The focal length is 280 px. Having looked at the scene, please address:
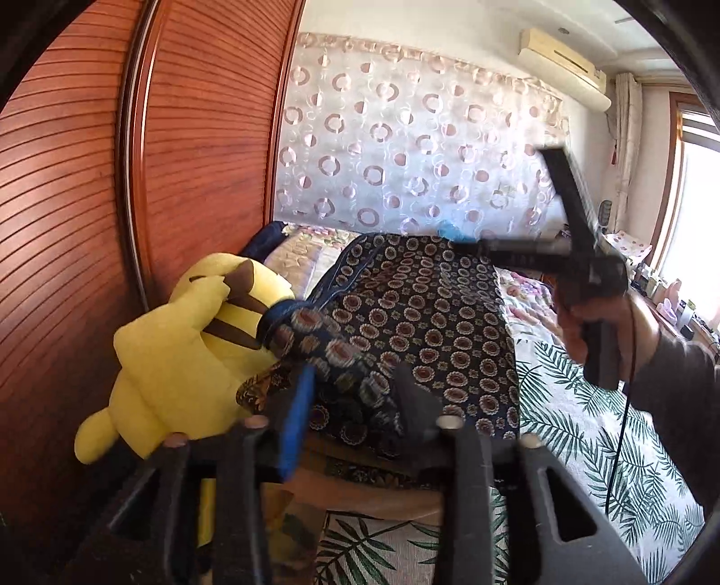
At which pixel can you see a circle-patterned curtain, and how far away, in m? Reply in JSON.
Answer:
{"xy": [414, 148], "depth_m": 1.580}

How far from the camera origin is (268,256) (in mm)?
829

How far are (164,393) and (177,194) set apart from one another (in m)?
0.457

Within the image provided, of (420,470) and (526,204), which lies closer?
(420,470)

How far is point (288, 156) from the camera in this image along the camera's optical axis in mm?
1688

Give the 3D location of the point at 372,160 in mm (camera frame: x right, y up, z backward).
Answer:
(131, 932, -1652)

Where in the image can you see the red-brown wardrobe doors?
(81, 225)

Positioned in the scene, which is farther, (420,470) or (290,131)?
(290,131)

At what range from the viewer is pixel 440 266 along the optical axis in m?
0.283

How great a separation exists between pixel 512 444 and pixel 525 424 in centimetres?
21.0

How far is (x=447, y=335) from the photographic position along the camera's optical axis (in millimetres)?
192

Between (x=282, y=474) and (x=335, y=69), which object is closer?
(x=282, y=474)

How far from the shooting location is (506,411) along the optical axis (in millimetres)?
138

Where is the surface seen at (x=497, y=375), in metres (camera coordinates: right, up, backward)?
(0.093, -0.046, -0.159)

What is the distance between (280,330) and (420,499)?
0.141m

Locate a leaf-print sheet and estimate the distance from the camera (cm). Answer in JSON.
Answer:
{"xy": [576, 428], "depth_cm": 21.2}

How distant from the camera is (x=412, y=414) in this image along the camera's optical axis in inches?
3.26

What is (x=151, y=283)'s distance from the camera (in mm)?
467

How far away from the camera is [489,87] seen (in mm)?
1266

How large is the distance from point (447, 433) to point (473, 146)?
195.9 centimetres

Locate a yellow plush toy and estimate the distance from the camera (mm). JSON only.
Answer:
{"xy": [180, 356], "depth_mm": 257}
